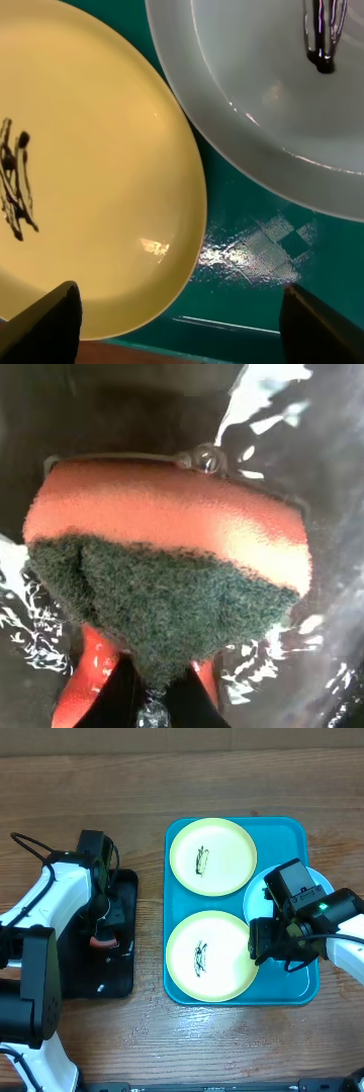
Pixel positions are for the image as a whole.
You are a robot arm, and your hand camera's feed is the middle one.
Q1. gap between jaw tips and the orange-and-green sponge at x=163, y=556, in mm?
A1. 39 mm

